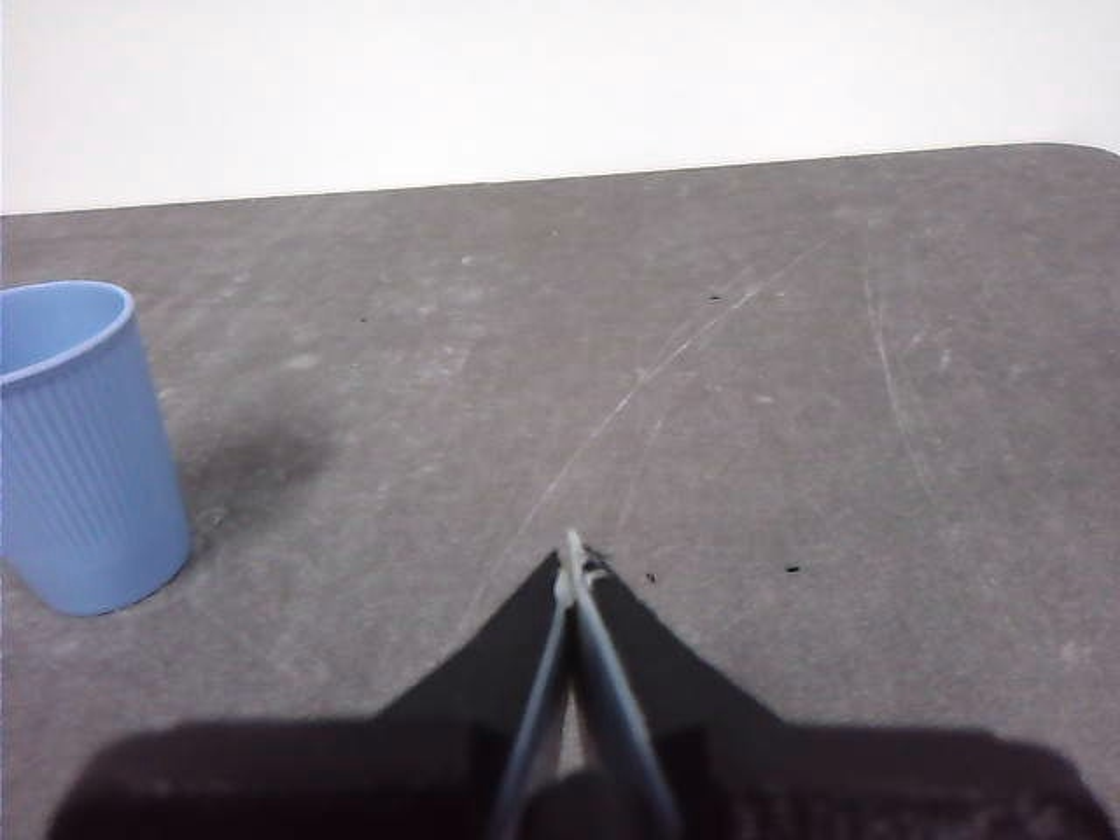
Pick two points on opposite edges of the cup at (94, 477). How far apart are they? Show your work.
Real span: about 12.2 cm
Endpoints: (94, 282), (94, 613)
Apparent span = 613 - 282 = 331 px
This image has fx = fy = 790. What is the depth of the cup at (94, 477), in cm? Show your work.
Depth = focal length * real span / apparent span = 790 * 12.2 / 331 = 29.1 cm
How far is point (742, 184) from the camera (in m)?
0.664
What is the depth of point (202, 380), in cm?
44.4
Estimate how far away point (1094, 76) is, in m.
0.663
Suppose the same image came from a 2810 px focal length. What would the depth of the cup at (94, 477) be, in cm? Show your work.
Depth = focal length * real span / apparent span = 2810 * 12.2 / 331 = 103.6 cm
